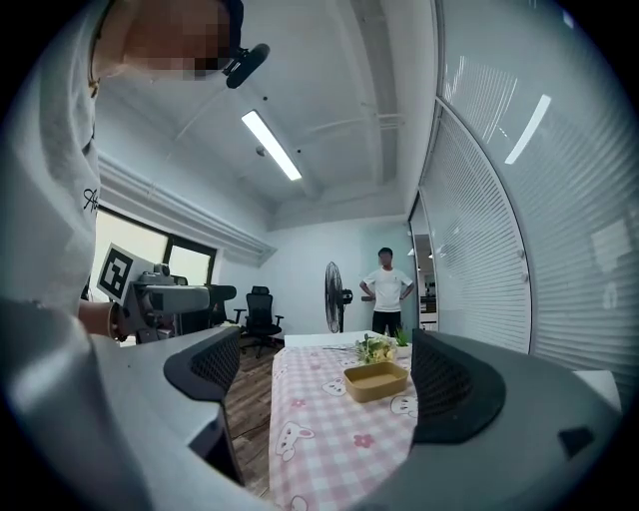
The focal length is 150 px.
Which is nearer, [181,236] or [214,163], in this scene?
[181,236]

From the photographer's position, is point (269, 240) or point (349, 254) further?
point (269, 240)

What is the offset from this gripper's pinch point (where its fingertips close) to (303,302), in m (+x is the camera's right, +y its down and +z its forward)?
(-0.351, 0.855, 2.730)

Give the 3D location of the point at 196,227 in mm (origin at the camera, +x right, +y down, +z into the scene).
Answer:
(-2065, -480, 2046)

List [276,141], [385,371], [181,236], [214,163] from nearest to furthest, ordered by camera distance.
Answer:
[385,371]
[276,141]
[181,236]
[214,163]

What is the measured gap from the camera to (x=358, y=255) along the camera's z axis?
8.821ft

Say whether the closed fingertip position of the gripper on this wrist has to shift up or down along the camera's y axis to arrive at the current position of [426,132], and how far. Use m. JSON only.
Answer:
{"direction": "up", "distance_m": 1.226}

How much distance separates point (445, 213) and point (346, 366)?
1400mm

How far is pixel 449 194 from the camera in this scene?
3.128 feet

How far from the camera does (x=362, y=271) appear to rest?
8.486 feet

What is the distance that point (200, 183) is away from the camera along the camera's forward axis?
1.993 m

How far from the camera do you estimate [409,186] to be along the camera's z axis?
2.043m

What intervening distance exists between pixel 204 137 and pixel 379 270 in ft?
11.720

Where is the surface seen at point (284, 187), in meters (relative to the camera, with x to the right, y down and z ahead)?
(-0.854, -1.575, 3.210)

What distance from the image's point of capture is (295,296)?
9.604ft

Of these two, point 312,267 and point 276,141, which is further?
point 312,267

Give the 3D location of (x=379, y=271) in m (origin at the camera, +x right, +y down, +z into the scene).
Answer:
(0.836, 0.228, 2.075)

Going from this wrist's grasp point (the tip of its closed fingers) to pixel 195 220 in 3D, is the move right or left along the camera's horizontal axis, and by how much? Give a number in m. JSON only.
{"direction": "left", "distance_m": 1.902}

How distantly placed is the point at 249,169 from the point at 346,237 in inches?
93.81

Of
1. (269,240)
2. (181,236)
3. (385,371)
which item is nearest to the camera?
(385,371)

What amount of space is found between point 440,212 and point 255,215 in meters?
3.456

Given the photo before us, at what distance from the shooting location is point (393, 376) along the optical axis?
0.359 meters

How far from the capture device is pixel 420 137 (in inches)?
47.10

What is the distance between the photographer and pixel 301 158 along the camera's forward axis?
253.8 cm

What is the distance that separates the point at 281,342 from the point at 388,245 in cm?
282.9

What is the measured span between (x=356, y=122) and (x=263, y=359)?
3959mm

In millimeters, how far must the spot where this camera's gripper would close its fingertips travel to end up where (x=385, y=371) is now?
469
